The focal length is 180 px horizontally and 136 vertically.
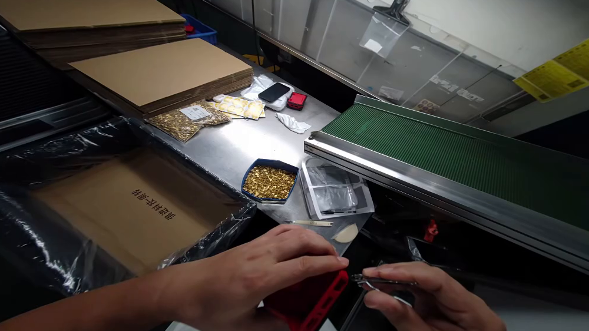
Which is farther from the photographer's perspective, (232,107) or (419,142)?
(232,107)

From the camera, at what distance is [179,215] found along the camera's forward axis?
2.135ft

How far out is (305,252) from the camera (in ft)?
0.605

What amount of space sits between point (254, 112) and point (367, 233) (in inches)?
44.94

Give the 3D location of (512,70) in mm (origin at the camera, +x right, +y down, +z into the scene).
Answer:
(574, -332, 397)

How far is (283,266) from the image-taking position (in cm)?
17.2

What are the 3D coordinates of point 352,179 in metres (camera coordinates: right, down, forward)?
(0.224, 0.070, 0.683)

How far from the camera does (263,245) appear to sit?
199 millimetres

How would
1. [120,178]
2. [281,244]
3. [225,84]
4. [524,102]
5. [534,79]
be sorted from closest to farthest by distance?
[281,244] → [534,79] → [524,102] → [120,178] → [225,84]

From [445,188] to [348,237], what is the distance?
35.0cm

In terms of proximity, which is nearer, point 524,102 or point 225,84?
point 524,102

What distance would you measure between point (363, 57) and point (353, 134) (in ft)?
1.265

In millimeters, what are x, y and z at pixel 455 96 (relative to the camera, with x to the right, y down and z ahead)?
(534, -304, 532)

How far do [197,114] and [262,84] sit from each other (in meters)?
0.344

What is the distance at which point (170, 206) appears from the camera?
0.664 metres

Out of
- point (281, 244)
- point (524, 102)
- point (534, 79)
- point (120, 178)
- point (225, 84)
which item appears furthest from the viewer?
point (225, 84)

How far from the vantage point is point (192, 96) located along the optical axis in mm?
734

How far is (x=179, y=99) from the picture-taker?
28.06 inches

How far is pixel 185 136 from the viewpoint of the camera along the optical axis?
69.0 centimetres

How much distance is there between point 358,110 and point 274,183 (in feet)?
1.531

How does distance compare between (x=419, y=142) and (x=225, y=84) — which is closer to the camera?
(x=419, y=142)

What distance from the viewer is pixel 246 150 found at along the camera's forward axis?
59.06 inches

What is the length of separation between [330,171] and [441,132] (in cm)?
42.5
